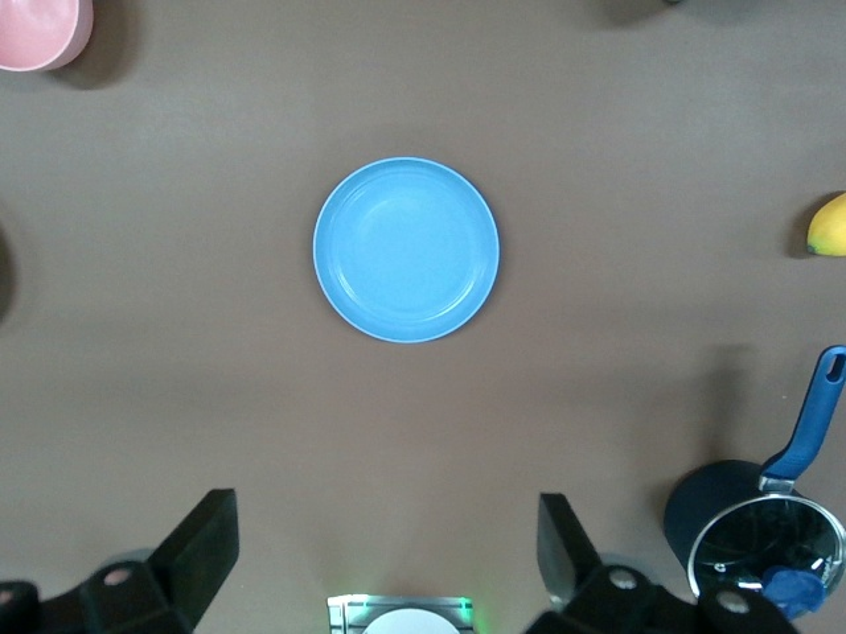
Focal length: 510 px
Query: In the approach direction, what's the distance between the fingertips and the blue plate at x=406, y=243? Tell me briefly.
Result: Estimated 40.9 centimetres.
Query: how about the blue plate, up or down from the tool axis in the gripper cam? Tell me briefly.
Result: The answer is up.
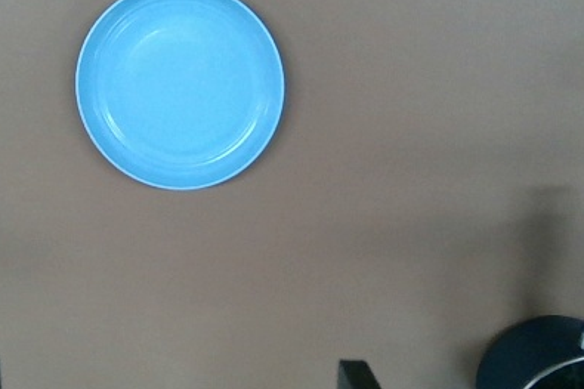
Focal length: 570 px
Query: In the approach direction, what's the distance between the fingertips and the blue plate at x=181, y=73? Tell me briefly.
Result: Estimated 40.8 centimetres.
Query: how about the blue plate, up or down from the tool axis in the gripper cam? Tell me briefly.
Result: The answer is up.
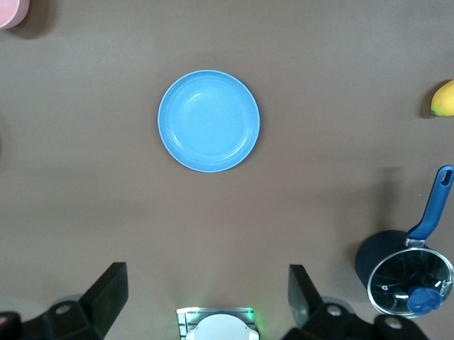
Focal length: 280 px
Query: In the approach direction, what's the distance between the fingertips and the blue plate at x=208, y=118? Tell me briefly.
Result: Estimated 40.1 centimetres.
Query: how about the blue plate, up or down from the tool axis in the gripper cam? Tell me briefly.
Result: The answer is up.
